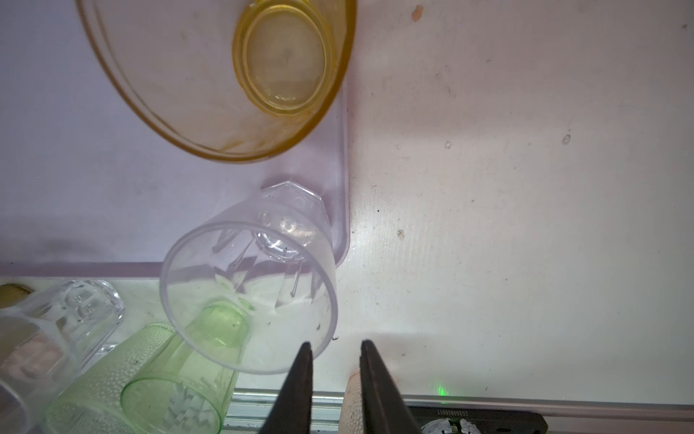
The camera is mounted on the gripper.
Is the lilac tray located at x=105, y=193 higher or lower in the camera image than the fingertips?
Higher.

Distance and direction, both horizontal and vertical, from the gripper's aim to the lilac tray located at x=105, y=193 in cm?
17.9 cm to the left, 1.6 cm up.

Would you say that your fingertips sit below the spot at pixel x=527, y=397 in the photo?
No.

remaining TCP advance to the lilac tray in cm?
About 12.2 cm.

